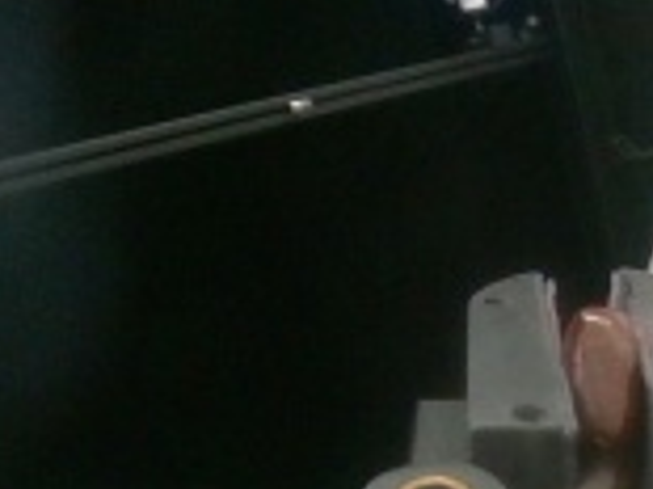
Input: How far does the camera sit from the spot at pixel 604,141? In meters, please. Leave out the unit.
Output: 1.56
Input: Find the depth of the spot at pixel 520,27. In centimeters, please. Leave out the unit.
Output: 157
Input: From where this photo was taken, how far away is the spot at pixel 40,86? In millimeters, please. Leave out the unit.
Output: 1216
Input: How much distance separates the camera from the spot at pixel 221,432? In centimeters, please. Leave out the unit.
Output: 133
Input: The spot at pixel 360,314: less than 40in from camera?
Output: No
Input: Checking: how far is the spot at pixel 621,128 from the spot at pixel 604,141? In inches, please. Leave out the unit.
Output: 2
